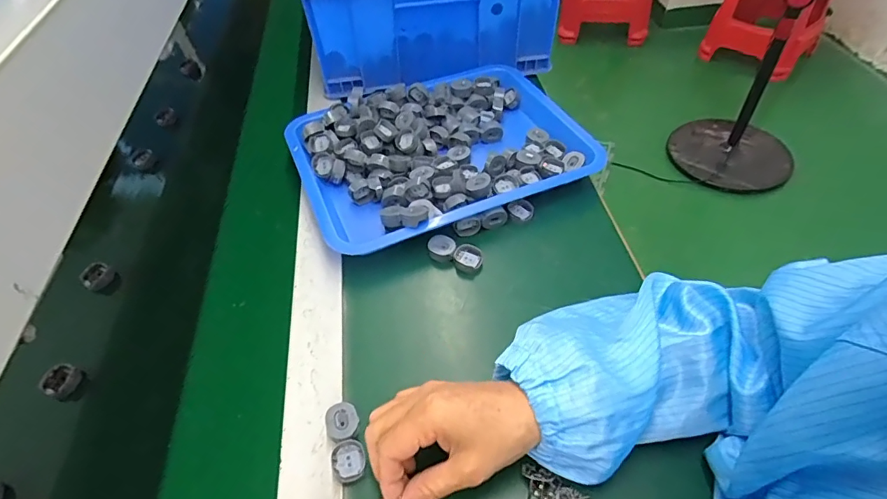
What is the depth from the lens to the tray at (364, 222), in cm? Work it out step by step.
Opposite edges: (318, 229), (589, 133)
Actual span across the view: about 34.9 cm
Span in the image = sqrt((589 - 318)^2 + (229 - 133)^2) = 288 px
Focal length: about 480 px
Distance = focal length * actual span / span in the image = 480 * 34.9 / 288 = 58.2 cm
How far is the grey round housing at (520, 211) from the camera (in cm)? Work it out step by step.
Opposite edges: (506, 211), (534, 211)
Actual span across the view: about 3.1 cm
Span in the image = 534 - 506 = 28 px
Distance = focal length * actual span / span in the image = 480 * 3.1 / 28 = 53.1 cm
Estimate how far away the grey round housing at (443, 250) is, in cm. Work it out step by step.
Opposite edges: (427, 246), (456, 246)
Actual span across the view: about 3.1 cm
Span in the image = 456 - 427 = 29 px
Distance = focal length * actual span / span in the image = 480 * 3.1 / 29 = 51.3 cm
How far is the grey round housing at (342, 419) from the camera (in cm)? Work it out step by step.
Opposite edges: (341, 401), (341, 441)
Actual span across the view: about 3.2 cm
Span in the image = 441 - 401 = 40 px
Distance = focal length * actual span / span in the image = 480 * 3.2 / 40 = 38.4 cm
